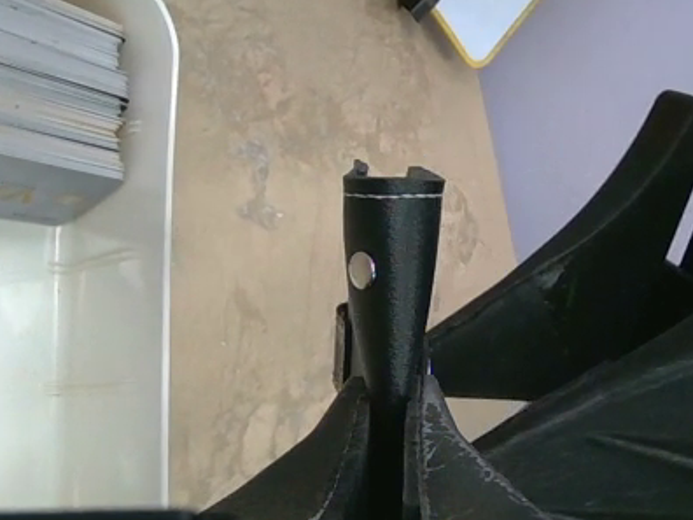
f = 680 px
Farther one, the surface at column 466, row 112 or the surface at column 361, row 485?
the surface at column 466, row 112
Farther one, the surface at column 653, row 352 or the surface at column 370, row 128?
the surface at column 370, row 128
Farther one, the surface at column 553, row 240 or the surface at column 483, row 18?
the surface at column 483, row 18
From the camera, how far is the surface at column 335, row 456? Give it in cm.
9.7 cm
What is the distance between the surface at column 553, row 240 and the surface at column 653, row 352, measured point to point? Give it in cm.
5.8 cm
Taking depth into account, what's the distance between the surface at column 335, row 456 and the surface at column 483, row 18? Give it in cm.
59.6 cm
